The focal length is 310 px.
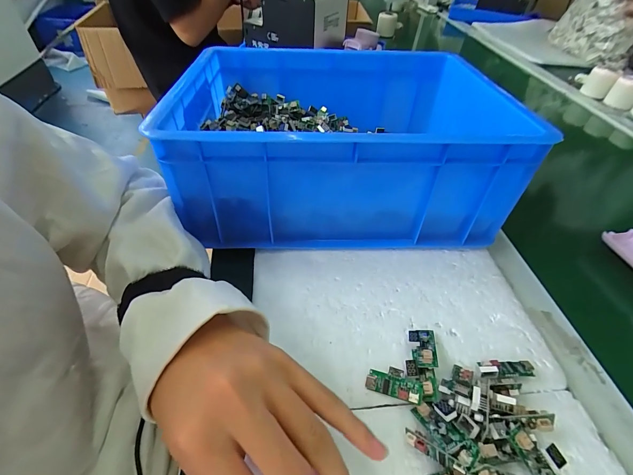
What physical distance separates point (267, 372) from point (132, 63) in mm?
1279

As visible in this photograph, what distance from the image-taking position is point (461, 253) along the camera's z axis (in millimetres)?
333

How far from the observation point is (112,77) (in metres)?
1.134

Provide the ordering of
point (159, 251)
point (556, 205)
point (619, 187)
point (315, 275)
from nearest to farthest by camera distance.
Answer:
point (159, 251) < point (315, 275) < point (619, 187) < point (556, 205)

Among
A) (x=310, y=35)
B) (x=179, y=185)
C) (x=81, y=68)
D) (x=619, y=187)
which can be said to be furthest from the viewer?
(x=81, y=68)

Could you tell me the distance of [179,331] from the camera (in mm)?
186

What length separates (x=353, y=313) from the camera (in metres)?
0.277

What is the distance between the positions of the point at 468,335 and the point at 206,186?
0.851 feet

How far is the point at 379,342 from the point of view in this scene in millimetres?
258

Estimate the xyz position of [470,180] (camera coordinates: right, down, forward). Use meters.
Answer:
(0.136, -0.050, 0.276)

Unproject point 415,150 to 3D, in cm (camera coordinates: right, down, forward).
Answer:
(7.8, -6.9, 24.6)

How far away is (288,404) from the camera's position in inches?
6.33

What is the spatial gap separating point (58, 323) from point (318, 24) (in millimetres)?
628

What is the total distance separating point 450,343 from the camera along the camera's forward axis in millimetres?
262

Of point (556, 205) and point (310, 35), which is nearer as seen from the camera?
point (310, 35)

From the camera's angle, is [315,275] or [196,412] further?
[315,275]

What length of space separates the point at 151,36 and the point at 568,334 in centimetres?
95.0

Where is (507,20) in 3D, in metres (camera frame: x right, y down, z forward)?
(0.654, -0.743, 1.068)

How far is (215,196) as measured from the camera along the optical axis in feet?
0.931

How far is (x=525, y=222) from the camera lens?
1264 mm

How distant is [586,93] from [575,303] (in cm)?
55.0

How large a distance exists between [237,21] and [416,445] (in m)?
1.160

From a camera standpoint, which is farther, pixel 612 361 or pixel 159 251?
pixel 612 361
